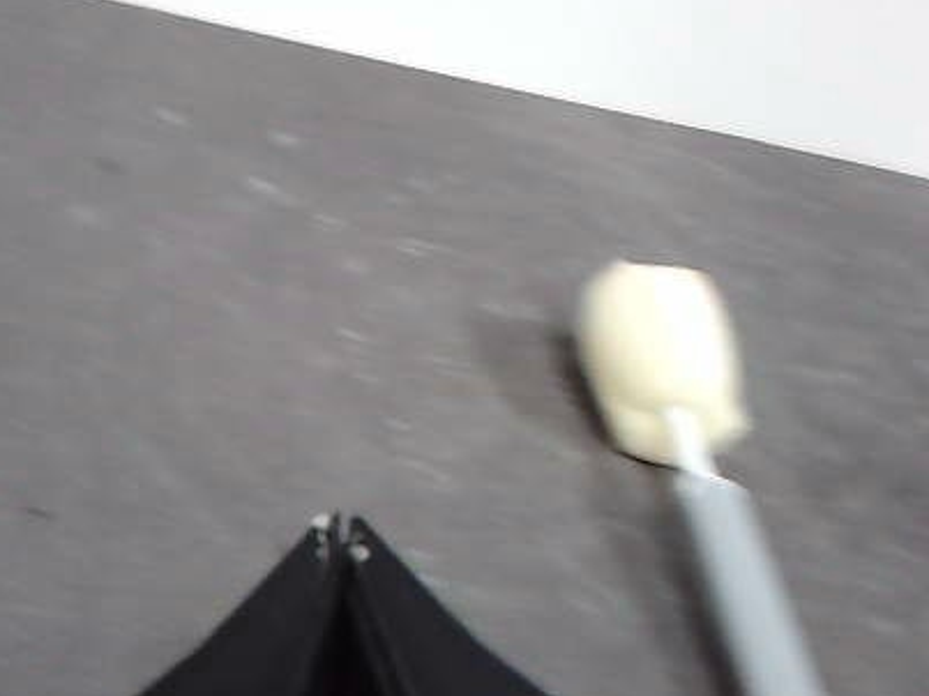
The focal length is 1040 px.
Operator: how far till the fingertips are even with the brush near <688, 457>
[millimetres] Answer in a sentence.
Robot: Moving straight along its axis, the tool tip reaches the level of the brush near <688, 457> after 226 mm.
Operator: Is the brush near <688, 457> to your left, gripper-wise?
Robot: no
